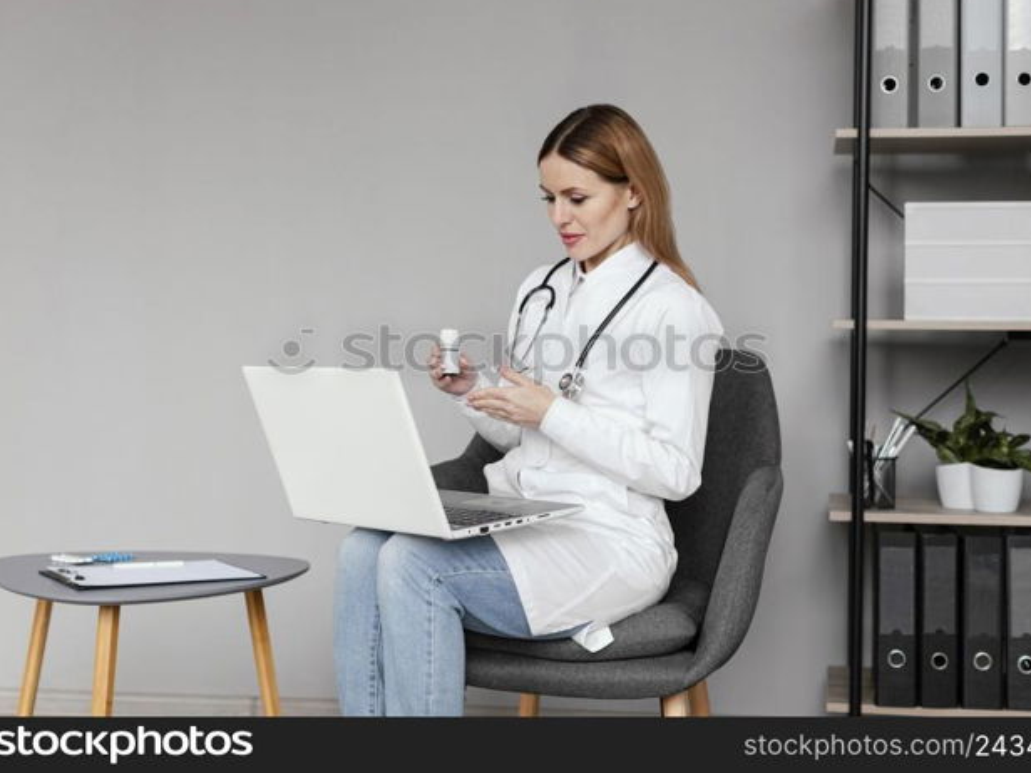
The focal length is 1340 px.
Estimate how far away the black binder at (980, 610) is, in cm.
242.4
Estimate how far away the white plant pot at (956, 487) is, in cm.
252.3
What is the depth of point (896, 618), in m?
2.443
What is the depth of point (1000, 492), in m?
2.482
